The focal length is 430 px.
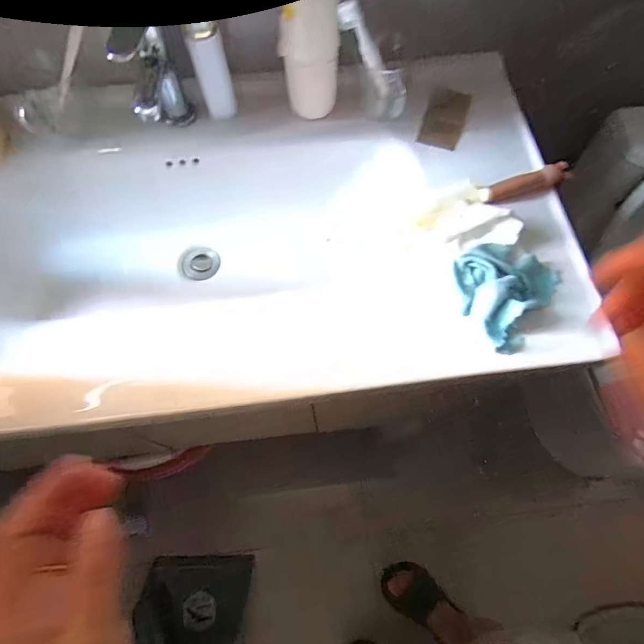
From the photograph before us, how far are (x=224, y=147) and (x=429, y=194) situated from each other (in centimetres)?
30.8

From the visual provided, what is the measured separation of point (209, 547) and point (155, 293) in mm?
440

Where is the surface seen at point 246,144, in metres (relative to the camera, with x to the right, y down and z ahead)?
(-0.113, -0.264, 0.638)

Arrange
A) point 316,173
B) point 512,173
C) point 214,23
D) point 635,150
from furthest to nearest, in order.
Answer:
point 635,150 → point 316,173 → point 512,173 → point 214,23

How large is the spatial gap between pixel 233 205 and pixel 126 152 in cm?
16.2

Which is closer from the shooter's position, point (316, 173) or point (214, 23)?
point (214, 23)

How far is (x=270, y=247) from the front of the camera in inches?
26.96

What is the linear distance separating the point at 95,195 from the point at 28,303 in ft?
0.597

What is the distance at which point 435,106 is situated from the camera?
0.631 metres

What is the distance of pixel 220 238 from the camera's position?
67.5 centimetres

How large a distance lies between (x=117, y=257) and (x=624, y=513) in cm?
78.4

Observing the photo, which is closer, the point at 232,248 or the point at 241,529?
the point at 232,248

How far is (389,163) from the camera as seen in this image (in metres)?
0.609

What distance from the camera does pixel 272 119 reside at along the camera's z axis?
629 mm

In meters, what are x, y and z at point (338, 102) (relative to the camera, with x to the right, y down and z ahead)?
(0.024, -0.314, 0.609)

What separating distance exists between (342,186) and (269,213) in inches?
4.74

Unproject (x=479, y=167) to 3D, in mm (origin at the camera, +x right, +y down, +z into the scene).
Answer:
(216, -213, 585)

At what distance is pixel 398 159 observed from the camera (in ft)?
1.977

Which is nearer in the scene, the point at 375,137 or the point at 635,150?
the point at 375,137

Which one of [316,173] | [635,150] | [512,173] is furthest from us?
[635,150]

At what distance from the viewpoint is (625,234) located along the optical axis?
0.803 m

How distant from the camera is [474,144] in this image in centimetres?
59.9

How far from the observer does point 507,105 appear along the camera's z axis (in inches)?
24.14
